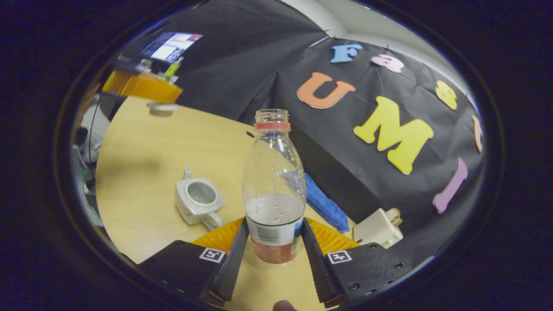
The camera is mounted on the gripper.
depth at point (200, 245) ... 7 cm
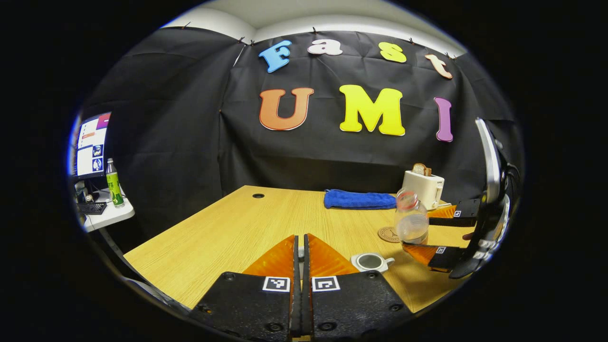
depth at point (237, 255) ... 25 cm
